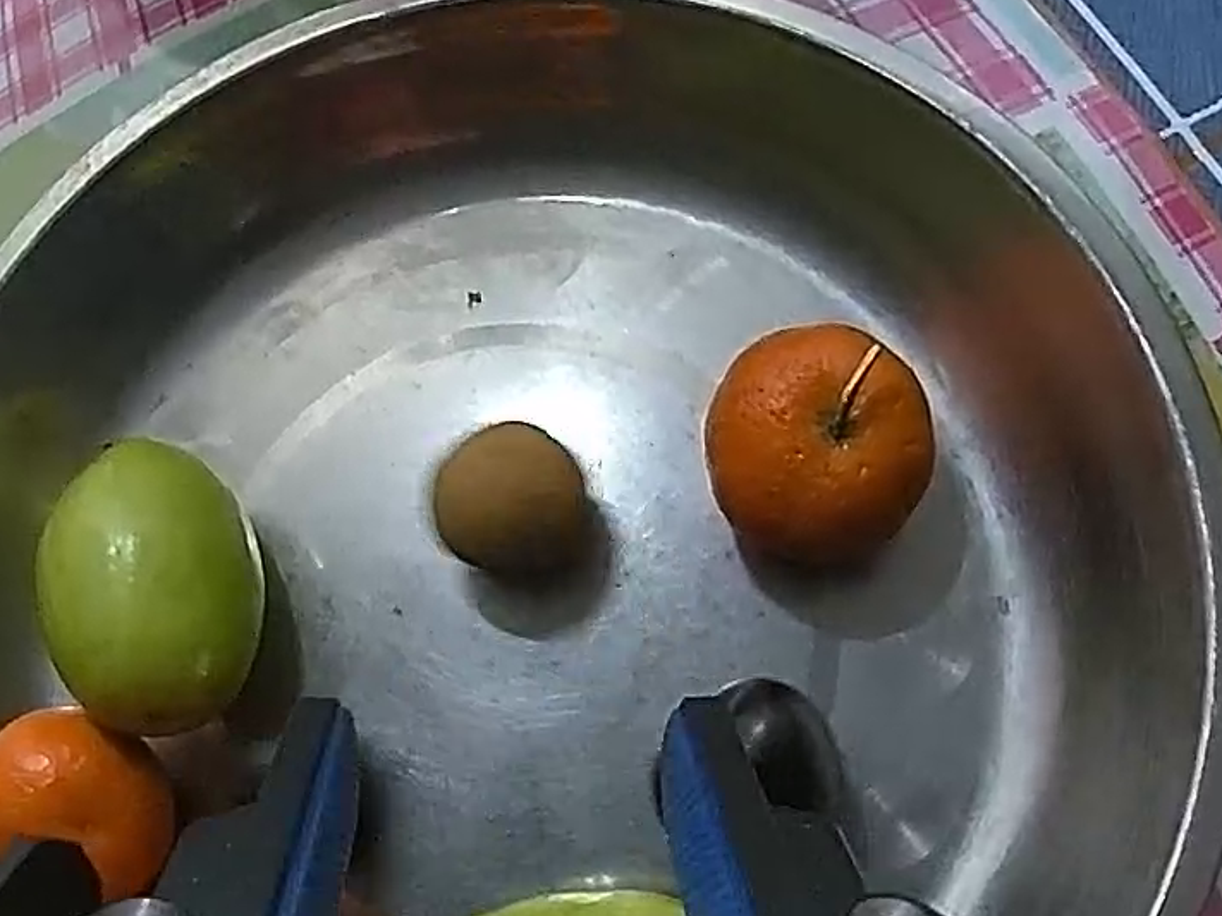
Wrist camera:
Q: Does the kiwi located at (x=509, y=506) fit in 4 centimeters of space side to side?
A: Yes.
